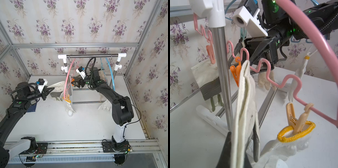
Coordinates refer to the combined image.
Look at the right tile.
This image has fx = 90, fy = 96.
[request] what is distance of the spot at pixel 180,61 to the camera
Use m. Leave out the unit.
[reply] 0.428
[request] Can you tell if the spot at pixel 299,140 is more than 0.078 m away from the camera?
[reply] Yep
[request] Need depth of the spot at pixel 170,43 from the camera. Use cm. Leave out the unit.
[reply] 36.4
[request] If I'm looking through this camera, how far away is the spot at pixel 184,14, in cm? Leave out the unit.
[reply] 34.1
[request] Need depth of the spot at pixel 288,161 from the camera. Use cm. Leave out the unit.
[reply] 32.7
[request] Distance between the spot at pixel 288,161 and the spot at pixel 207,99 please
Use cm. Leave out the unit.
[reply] 34.6
